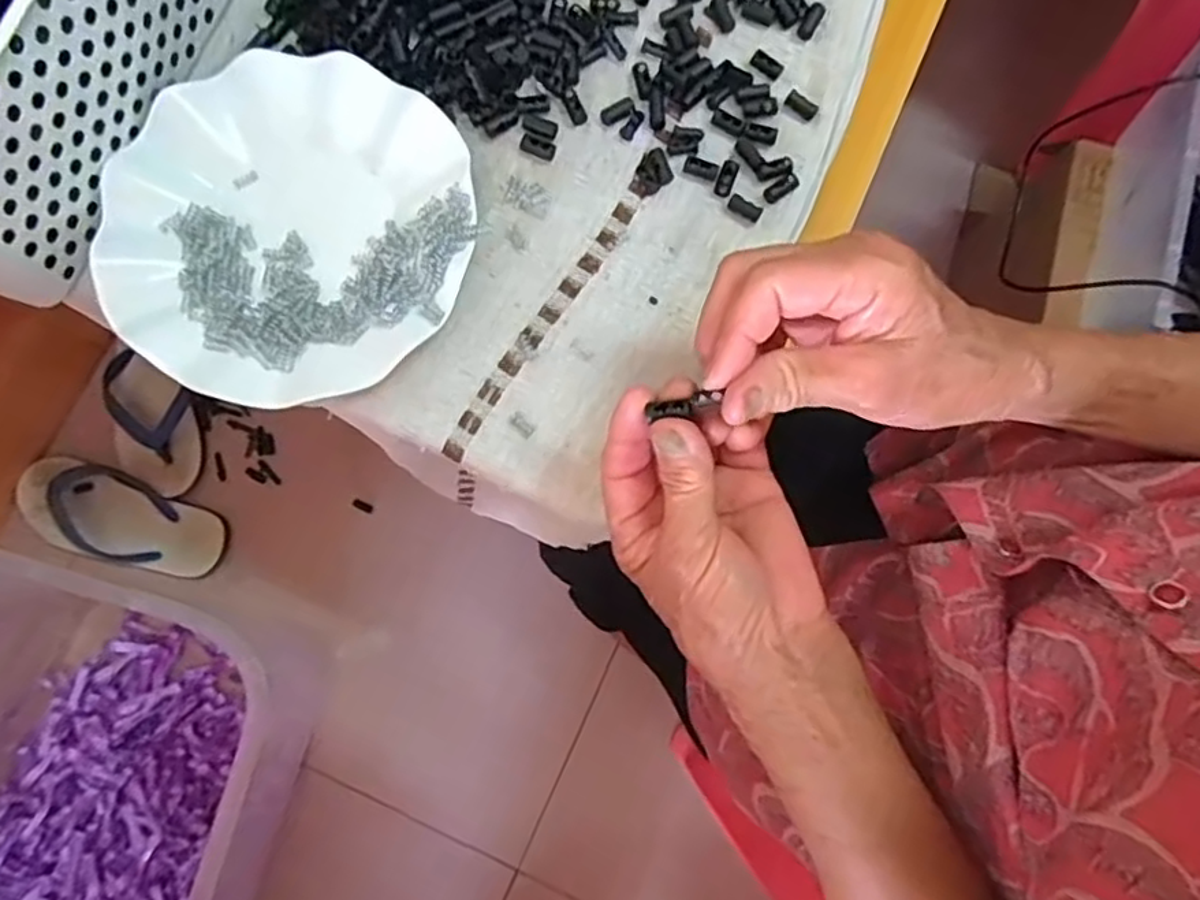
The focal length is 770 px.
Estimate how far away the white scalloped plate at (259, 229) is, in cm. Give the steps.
Edge pixels: (91, 242), (476, 242)
Real size: about 19.8 cm
Apparent size = 476 - 91 = 385 px
Distance = focal length * real size / apparent size = 770 * 19.8 / 385 = 39.6 cm
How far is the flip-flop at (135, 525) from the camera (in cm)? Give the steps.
Edge pixels: (15, 491), (228, 542)
Real size: about 24.7 cm
Apparent size = sqrt((228 - 15)^2 + (542 - 491)^2) = 219 px
Distance = focal length * real size / apparent size = 770 * 24.7 / 219 = 86.8 cm
